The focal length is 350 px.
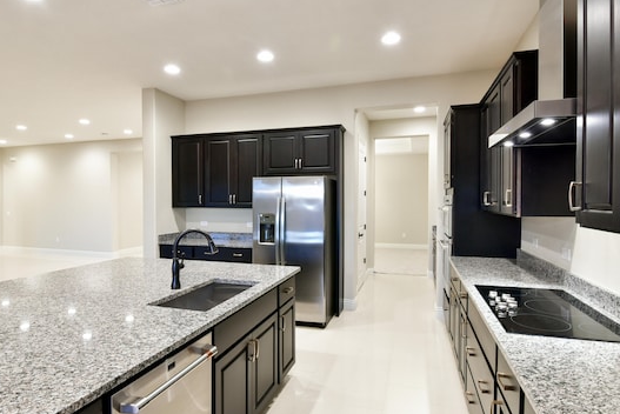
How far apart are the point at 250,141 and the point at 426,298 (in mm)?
3399

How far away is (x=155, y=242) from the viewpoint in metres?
4.72

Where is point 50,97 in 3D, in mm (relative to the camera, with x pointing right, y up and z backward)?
(-3804, 1607, -5004)

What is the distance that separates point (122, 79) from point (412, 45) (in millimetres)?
3472

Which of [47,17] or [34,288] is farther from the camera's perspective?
[47,17]

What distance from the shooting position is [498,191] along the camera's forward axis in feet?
9.41

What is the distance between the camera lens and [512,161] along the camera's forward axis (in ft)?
8.04

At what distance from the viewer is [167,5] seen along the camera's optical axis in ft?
8.85

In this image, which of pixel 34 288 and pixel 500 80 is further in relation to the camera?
pixel 500 80

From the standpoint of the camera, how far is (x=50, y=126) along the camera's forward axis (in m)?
6.90

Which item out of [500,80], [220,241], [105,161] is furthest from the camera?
[105,161]

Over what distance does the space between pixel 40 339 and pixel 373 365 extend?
258 centimetres

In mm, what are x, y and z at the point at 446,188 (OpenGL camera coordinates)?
(1598, 213, -4152)

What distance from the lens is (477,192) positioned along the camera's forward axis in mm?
3486

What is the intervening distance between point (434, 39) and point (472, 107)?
757 millimetres

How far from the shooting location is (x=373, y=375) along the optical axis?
9.61 feet

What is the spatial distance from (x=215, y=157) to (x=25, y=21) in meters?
2.38

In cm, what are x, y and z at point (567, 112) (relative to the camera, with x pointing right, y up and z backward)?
(105, 39, -146)

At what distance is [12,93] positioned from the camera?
15.7 ft

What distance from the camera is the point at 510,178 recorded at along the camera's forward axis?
8.20 ft

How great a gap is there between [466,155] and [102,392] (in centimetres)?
347

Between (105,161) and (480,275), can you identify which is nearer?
(480,275)

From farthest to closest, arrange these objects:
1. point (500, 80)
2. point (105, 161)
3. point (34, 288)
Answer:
point (105, 161)
point (500, 80)
point (34, 288)
